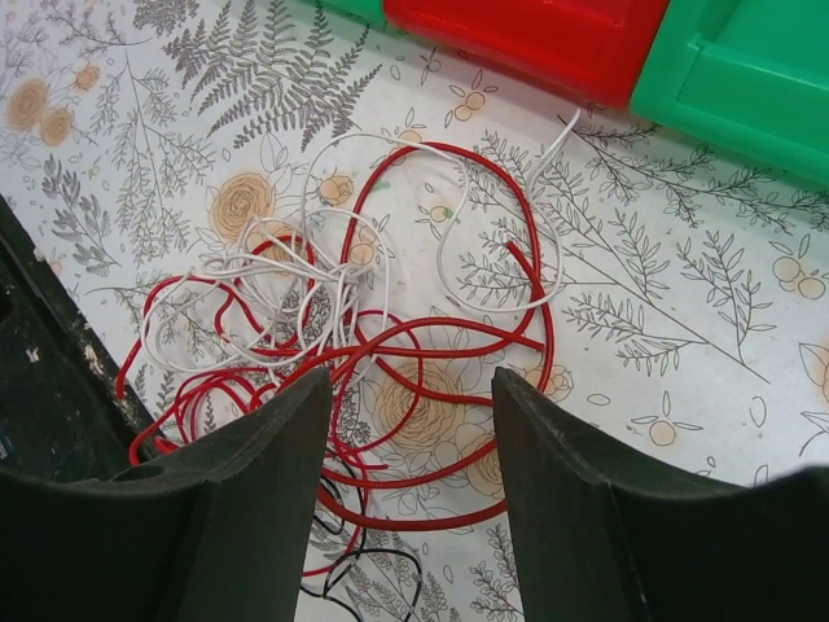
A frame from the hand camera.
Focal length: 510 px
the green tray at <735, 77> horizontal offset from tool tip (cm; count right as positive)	10.7
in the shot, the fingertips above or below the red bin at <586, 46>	below
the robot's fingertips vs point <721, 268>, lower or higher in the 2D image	lower
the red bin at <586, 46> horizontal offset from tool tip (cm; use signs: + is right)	6.5
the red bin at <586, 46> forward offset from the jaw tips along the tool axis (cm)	11.7
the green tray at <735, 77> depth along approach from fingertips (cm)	8.7
